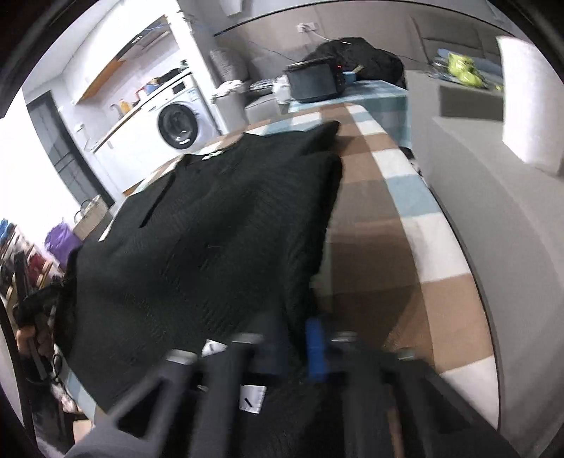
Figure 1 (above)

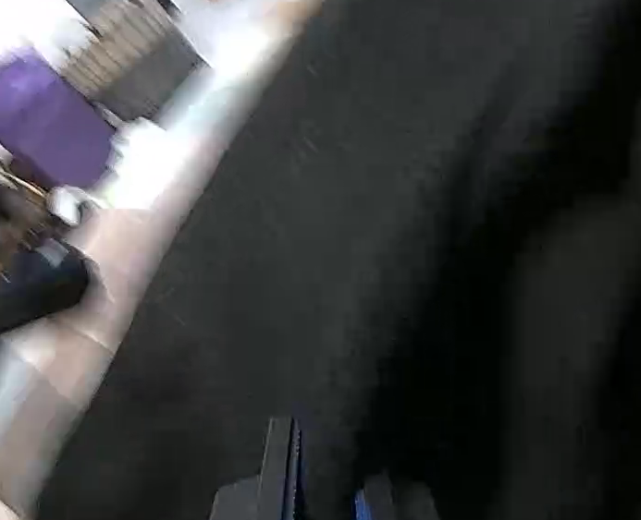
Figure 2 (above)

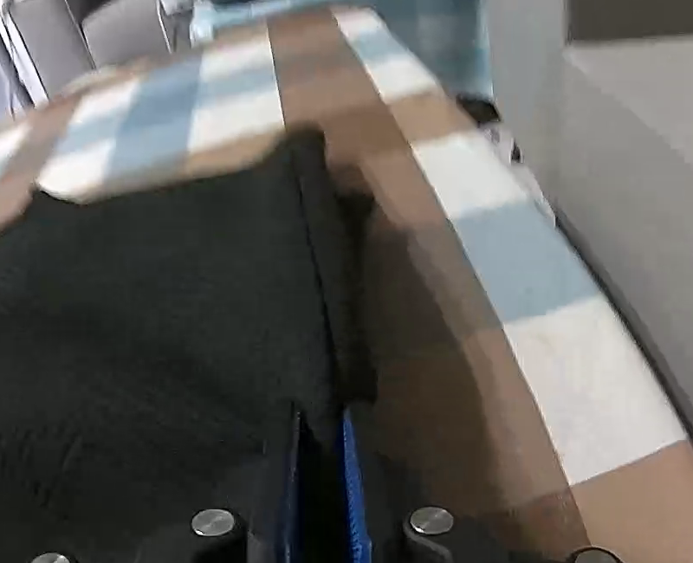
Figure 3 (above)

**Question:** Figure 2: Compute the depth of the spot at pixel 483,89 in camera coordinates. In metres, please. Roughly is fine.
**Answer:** 0.17

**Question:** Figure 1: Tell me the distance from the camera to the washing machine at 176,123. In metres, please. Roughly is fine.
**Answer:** 1.78

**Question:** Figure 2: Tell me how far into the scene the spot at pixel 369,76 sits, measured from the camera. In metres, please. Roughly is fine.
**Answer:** 0.21

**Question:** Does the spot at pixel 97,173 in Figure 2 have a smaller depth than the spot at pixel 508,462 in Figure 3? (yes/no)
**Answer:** No.

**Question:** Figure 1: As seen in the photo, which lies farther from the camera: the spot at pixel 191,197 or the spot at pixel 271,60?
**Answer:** spot at pixel 271,60

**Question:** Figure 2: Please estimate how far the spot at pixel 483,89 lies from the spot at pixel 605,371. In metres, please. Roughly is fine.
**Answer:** 0.10

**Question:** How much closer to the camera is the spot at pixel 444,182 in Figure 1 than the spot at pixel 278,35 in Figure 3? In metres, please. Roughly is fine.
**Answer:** 0.29

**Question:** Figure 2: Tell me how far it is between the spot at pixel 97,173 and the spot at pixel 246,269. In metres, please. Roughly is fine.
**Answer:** 1.59

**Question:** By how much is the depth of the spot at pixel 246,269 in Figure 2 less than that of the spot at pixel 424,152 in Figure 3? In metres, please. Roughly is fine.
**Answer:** 0.08

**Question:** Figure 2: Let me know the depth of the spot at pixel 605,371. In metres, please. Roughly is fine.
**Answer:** 0.11

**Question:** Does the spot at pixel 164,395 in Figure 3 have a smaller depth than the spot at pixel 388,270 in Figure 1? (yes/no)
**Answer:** No.

